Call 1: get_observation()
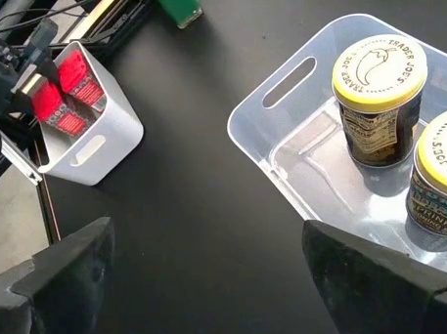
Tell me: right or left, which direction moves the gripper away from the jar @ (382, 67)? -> left
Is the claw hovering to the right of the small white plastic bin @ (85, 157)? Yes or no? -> yes
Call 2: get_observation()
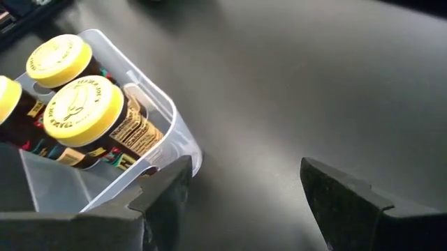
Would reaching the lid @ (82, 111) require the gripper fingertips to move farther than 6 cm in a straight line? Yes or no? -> yes
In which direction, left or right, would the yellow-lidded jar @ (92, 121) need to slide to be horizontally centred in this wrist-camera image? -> right
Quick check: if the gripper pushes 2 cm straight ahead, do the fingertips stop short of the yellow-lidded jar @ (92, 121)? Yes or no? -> yes
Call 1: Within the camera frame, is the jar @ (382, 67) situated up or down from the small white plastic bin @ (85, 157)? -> up
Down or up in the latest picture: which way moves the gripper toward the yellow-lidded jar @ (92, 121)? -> up
